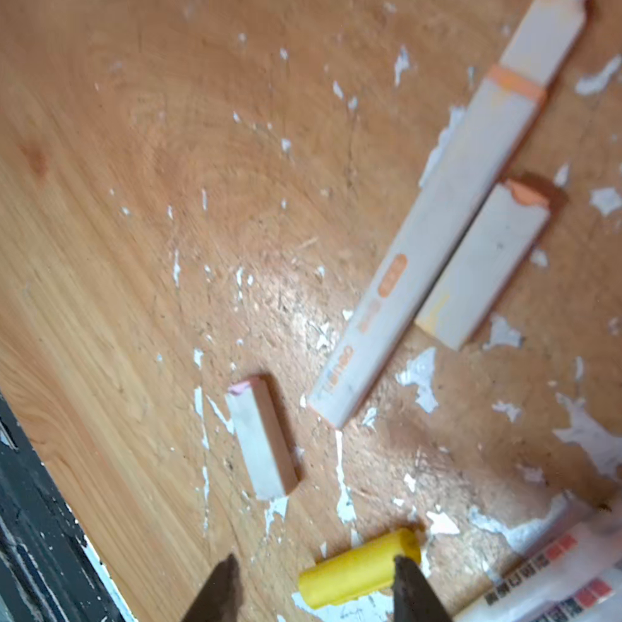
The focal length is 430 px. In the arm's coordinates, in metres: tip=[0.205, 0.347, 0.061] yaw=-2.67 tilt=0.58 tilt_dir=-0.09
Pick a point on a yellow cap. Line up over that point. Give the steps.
Yellow cap: pixel (356, 572)
Where the gripper would land: (379, 488)
Error right in the image ≈ -0.005 m
Error up in the image ≈ -0.025 m
Image right, in the arm's axes = (cos(yaw), sin(yaw)) = (cos(-2.67), sin(-2.67)) = (-0.891, -0.454)
Image up, in the arm's axes = (-sin(yaw), cos(yaw)) = (0.454, -0.891)
Move = error right × image right + error up × image up = -0.005 × (-0.891, -0.454) + (-0.025) × (0.454, -0.891) = (-0.007, 0.025) m
Target = tip + move = (0.205, 0.347) + (-0.007, 0.025) = (0.198, 0.372) m
Distance to move = √((-0.007)² + 0.025²) = 0.026 m
Lined up already (within 0.02 m)? 0.026 ≥ 0.02, so no
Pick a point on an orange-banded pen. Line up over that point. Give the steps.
Orange-banded pen: pixel (437, 195)
Where the gripper would land: (379, 488)
Error right in the image ≈ 0.016 m
Error up in the image ≈ 0.080 m
Image right, in the arm's axes = (cos(yaw), sin(yaw)) = (cos(-2.67), sin(-2.67)) = (-0.891, -0.454)
Image up, in the arm's axes = (-sin(yaw), cos(yaw)) = (0.454, -0.891)
Move = error right × image right + error up × image up = 0.016 × (-0.891, -0.454) + 0.080 × (0.454, -0.891) = (0.022, -0.079) m
Target = tip + move = (0.205, 0.347) + (0.022, -0.079) = (0.227, 0.268) m
Distance to move = √(0.022² + (-0.079)²) = 0.082 m
Lined up already (within 0.02 m)? 0.082 ≥ 0.02, so no
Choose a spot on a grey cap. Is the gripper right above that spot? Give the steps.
Grey cap: pixel (263, 441)
Where the gripper would land: (379, 488)
Error right in the image ≈ -0.037 m
Error up in the image ≈ 0.012 m
Image right, in the arm's axes = (cos(yaw), sin(yaw)) = (cos(-2.67), sin(-2.67)) = (-0.891, -0.454)
Image up, in the arm's axes = (-sin(yaw), cos(yaw)) = (0.454, -0.891)
Move = error right × image right + error up × image up = -0.037 × (-0.891, -0.454) + 0.012 × (0.454, -0.891) = (0.038, 0.006) m
Target = tip + move = (0.205, 0.347) + (0.038, 0.006) = (0.243, 0.353) m
Distance to move = √(0.038² + 0.006²) = 0.038 m
Lined up (within 0.02 m)? 0.038 ≥ 0.02, so no
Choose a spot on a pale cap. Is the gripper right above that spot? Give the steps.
Pale cap: pixel (484, 266)
Where the gripper would land: (379, 488)
Error right in the image ≈ 0.027 m
Error up in the image ≈ 0.065 m
Image right, in the arm's axes = (cos(yaw), sin(yaw)) = (cos(-2.67), sin(-2.67)) = (-0.891, -0.454)
Image up, in the arm's axes = (-sin(yaw), cos(yaw)) = (0.454, -0.891)
Move = error right × image right + error up × image up = 0.027 × (-0.891, -0.454) + 0.065 × (0.454, -0.891) = (0.005, -0.070) m
Target = tip + move = (0.205, 0.347) + (0.005, -0.070) = (0.210, 0.277) m
Distance to move = √(0.005² + (-0.070)²) = 0.070 m
Lined up (within 0.02 m)? 0.070 ≥ 0.02, so no
